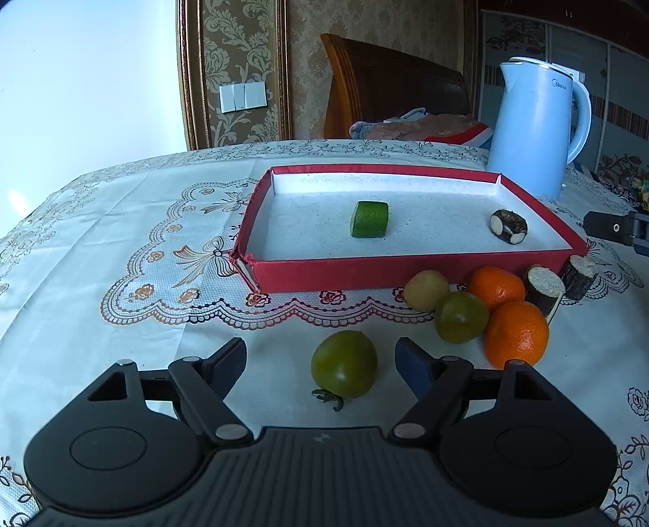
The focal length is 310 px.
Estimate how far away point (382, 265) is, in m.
0.200
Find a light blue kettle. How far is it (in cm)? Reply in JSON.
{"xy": [532, 148], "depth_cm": 37.1}
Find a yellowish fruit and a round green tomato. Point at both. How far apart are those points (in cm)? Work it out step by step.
Yellowish fruit: at (426, 288), depth ≈ 19.1 cm
Round green tomato: at (343, 363), depth ≈ 13.9 cm
Difference in the image plane ≈ 6.7 cm
Depth difference = 19.1 - 13.9 = 5.2 cm
Total distance = √(difference in the image plane² + depth difference²) = √(6.7² + 5.2²) = 8.5 cm
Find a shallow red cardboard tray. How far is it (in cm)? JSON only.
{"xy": [271, 275], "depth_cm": 19.8}
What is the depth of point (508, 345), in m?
0.142
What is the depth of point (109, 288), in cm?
21.8
